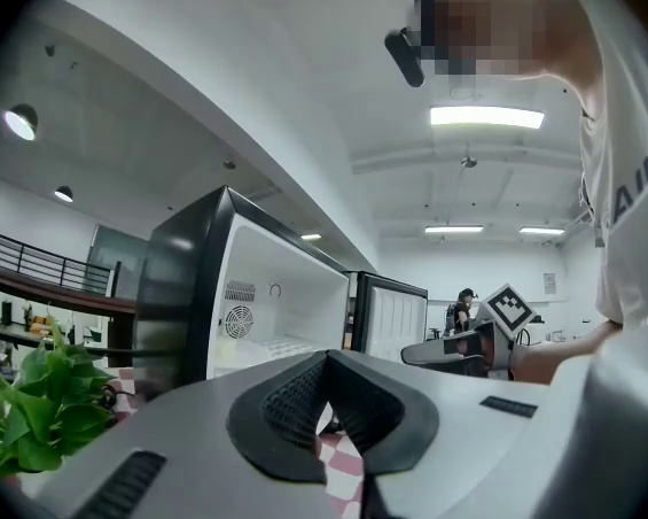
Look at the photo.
Seen from the camera, the point at 455,226 lies further off than the point at 372,109 by about 3.6 feet.
The distance from the camera to the point at 442,155 is 7.1 feet.
The distance between the lens and the point at 395,328 is 1.7 feet.
The point at 237,349 and the point at 449,148 differ in depth, and the closer of them is the point at 237,349.
